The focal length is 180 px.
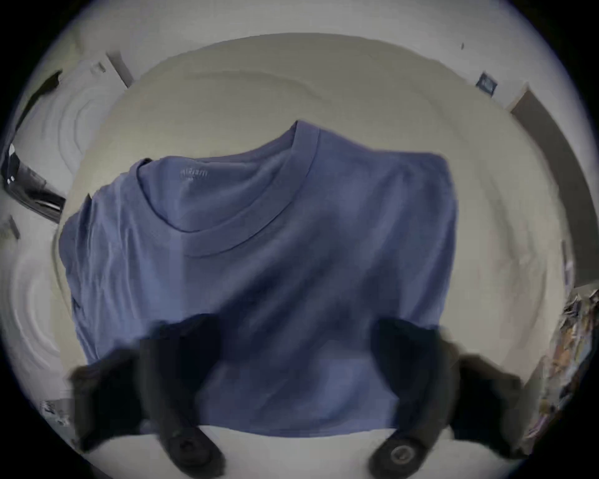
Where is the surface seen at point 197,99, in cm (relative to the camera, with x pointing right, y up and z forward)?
(-14.9, 20.7, 17.5)

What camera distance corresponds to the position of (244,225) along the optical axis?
0.381ft

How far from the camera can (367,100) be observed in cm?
16.1

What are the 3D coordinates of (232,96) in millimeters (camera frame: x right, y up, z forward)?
(-87, 187, 169)

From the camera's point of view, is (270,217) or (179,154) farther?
(179,154)

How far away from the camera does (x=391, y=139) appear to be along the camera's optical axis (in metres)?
0.143

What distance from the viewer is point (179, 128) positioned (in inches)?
6.22

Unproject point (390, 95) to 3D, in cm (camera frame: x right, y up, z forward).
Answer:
(12.5, 19.9, 16.8)

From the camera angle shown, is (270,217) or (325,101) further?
(325,101)

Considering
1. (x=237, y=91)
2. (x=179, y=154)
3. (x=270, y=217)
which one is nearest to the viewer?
(x=270, y=217)

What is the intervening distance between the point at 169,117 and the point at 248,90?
125 millimetres

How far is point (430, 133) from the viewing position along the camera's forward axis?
0.486 feet

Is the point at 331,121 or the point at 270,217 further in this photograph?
the point at 331,121

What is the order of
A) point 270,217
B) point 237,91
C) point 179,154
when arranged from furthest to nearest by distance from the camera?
point 237,91 → point 179,154 → point 270,217

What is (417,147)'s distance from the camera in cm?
14.1

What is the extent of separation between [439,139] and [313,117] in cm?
15.5

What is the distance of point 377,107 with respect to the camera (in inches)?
6.20

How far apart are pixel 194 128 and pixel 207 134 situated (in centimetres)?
3.1

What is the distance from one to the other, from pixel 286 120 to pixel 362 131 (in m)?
0.076

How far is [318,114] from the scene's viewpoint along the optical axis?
0.152 m

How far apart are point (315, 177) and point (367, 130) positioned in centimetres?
8.9

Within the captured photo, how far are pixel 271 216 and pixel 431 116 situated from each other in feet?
0.854

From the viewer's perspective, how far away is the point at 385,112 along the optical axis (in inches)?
6.11
